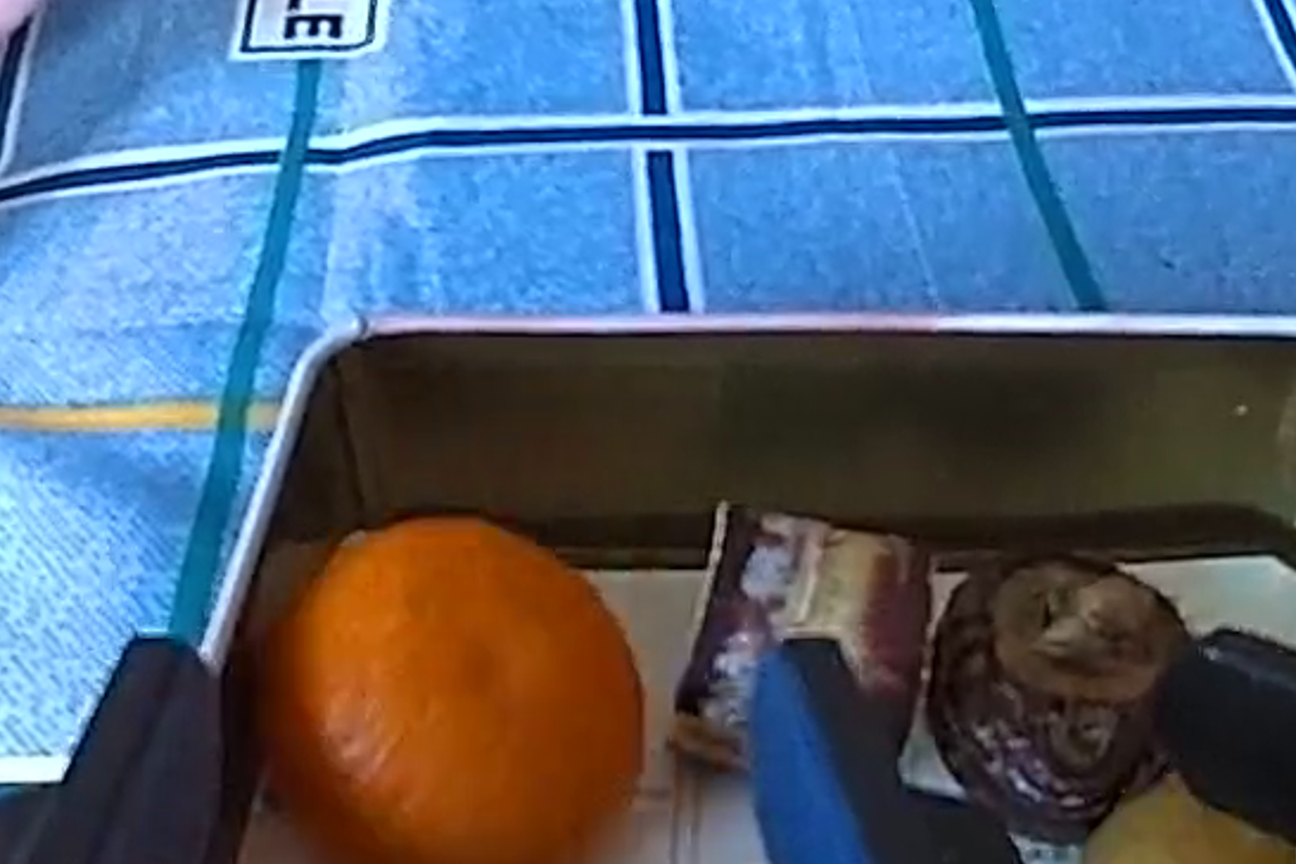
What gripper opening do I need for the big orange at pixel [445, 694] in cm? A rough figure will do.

About 4 cm.

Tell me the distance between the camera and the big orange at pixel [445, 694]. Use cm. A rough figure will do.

About 15 cm.

